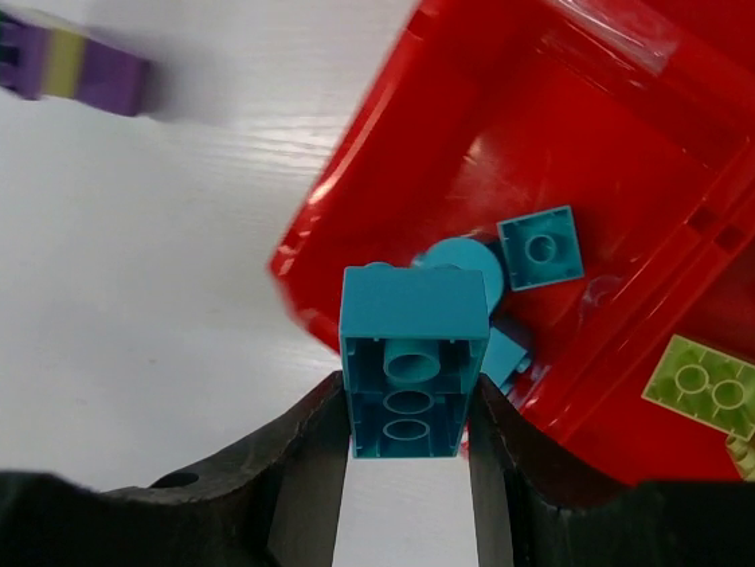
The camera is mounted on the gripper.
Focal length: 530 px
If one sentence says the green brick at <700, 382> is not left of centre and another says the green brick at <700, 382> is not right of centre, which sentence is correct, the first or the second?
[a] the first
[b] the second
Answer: a
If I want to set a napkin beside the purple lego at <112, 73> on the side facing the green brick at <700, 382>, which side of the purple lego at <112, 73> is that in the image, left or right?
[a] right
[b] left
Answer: a
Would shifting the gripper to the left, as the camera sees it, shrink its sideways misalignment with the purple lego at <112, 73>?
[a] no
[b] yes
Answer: b
